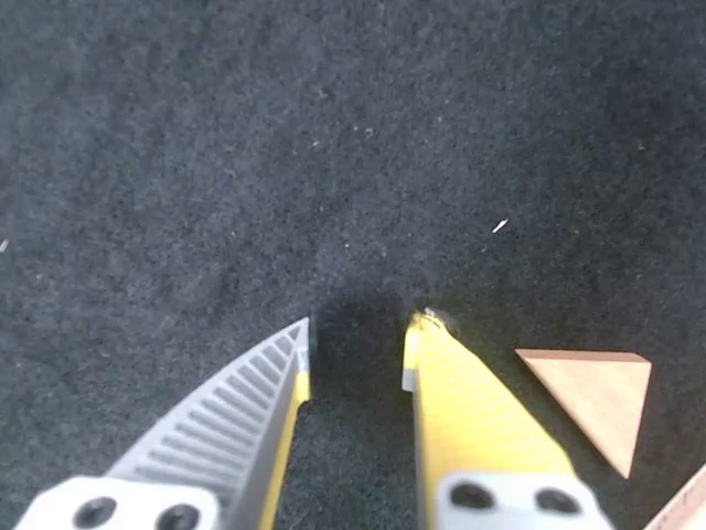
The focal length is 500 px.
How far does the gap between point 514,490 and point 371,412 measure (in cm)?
6.6

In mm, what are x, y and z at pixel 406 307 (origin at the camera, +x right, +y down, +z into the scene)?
(17, 13, 129)

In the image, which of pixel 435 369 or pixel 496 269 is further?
pixel 496 269

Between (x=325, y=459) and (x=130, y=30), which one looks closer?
(x=130, y=30)

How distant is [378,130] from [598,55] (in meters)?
0.054

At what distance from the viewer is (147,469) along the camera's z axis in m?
0.081

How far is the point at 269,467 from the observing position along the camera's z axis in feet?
0.300

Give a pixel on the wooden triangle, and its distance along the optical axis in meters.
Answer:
[591,392], 0.131 meters

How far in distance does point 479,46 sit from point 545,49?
0.016 meters

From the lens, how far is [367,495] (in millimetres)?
140

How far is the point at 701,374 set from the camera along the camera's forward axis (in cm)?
13.7

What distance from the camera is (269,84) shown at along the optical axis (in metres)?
0.116

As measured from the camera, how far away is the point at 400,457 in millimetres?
137

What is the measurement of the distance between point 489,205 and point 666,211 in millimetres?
46

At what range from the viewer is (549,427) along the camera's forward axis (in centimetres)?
13.8

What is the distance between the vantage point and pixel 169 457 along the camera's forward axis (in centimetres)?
8.4

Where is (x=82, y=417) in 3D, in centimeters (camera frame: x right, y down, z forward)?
(-6.7, 4.1, 13.0)
